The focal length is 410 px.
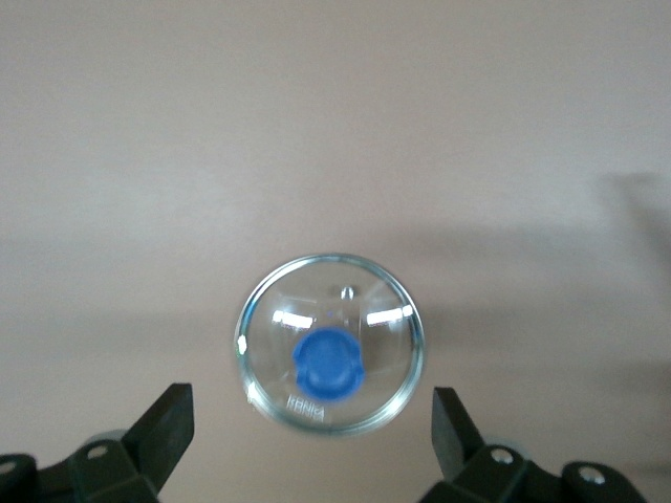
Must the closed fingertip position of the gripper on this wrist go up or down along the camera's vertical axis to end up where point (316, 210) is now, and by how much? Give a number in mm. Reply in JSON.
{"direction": "up", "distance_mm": 104}

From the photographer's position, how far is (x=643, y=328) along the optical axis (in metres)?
0.382

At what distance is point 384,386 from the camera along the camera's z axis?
38.4cm

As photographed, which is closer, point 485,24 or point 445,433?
point 445,433

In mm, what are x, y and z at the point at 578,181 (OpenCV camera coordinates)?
(221, -69, 372)

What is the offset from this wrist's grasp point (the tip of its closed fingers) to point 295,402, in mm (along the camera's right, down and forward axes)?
(-31, 77, 220)

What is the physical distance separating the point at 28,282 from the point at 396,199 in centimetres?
35.0

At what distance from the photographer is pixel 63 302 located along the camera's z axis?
1.235 feet

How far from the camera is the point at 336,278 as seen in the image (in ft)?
1.235

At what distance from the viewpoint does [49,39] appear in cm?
35.9

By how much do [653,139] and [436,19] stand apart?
8.95 inches

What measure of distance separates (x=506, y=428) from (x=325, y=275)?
0.229m

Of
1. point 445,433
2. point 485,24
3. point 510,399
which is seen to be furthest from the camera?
point 510,399

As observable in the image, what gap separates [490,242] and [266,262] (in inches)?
8.16

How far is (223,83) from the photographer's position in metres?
0.363

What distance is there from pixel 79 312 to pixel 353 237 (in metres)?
0.266

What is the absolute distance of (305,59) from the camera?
0.362 meters

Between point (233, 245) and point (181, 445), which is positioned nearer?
point (181, 445)

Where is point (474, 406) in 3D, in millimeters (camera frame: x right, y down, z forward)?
(130, 143, 386)

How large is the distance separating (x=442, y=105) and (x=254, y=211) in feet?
0.644

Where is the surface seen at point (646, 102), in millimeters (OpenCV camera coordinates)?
(280, -140, 367)

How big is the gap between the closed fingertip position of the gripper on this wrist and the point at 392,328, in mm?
223

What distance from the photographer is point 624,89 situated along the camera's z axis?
0.366 metres

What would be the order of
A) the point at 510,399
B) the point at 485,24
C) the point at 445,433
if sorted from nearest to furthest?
the point at 445,433
the point at 485,24
the point at 510,399

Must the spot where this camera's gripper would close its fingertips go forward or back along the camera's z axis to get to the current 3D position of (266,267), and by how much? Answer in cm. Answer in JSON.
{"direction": "forward", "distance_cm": 21.1}

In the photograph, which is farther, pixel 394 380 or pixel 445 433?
pixel 394 380

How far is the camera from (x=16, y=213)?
37.0cm
